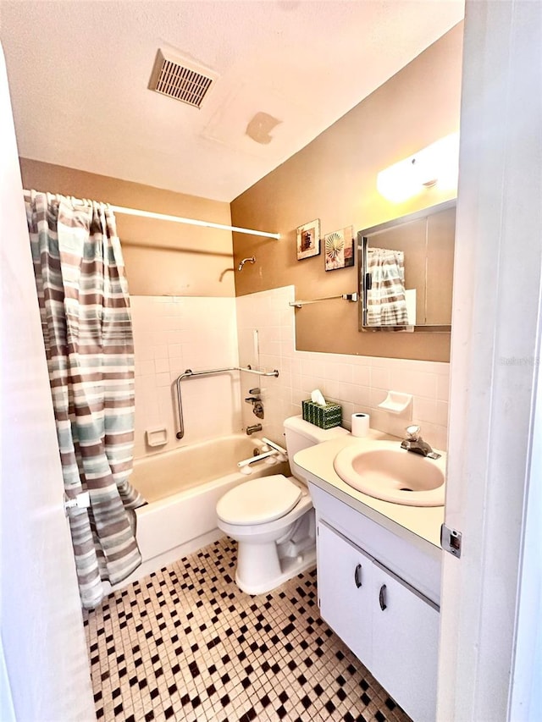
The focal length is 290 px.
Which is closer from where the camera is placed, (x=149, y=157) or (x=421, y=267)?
(x=421, y=267)

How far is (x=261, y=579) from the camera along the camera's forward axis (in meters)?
1.55

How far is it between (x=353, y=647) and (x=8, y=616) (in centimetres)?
126

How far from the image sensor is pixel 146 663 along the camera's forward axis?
121 centimetres

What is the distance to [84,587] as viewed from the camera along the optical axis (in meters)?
1.38

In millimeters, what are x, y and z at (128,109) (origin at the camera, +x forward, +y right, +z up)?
(1368, -685, 1207)

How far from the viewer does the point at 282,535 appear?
1.54 metres

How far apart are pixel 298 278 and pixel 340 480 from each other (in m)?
1.26

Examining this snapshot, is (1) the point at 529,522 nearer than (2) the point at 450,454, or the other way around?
(1) the point at 529,522

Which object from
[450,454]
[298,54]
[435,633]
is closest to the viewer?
[450,454]

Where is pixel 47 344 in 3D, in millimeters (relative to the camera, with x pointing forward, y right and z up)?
(1323, -1036, 75)

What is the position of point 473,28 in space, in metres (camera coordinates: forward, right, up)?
(0.40, 0.28, 0.46)

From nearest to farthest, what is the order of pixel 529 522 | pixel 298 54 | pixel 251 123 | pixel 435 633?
pixel 529 522 → pixel 435 633 → pixel 298 54 → pixel 251 123

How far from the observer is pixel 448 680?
54 centimetres

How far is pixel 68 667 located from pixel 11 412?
64 cm

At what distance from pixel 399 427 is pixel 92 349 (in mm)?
1554

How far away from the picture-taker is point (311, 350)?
1784mm

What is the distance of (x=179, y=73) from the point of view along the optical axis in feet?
3.88

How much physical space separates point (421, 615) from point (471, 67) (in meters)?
1.24

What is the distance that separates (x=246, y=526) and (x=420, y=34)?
2.18 m

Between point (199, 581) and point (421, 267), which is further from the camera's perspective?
point (199, 581)

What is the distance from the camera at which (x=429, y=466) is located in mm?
1087

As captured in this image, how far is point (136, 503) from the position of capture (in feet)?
5.32
